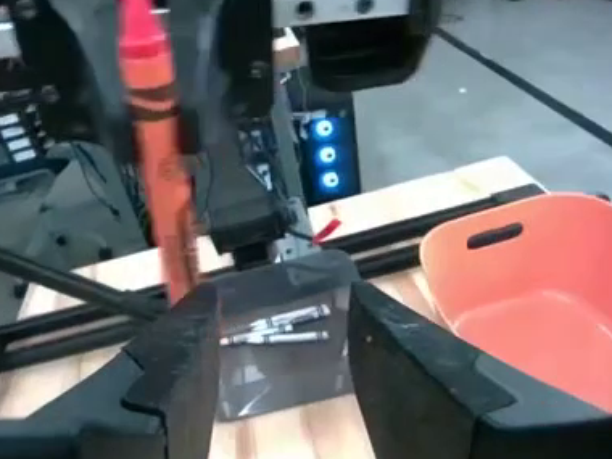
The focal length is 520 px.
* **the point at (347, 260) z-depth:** 0.572 metres
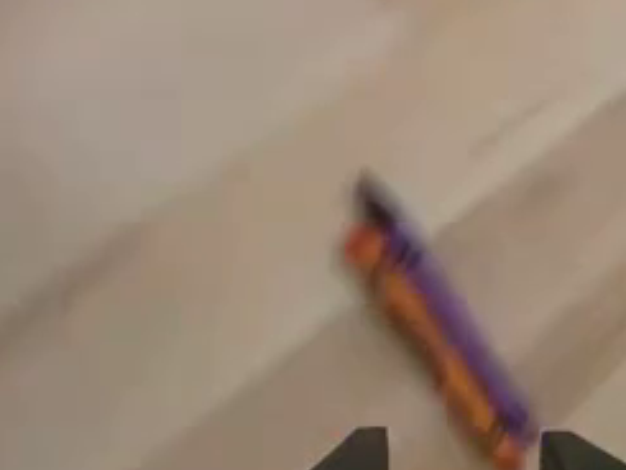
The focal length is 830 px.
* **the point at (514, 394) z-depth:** 0.234 metres
